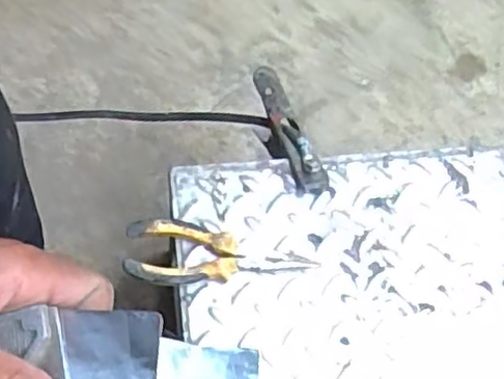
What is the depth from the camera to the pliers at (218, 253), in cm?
55.8
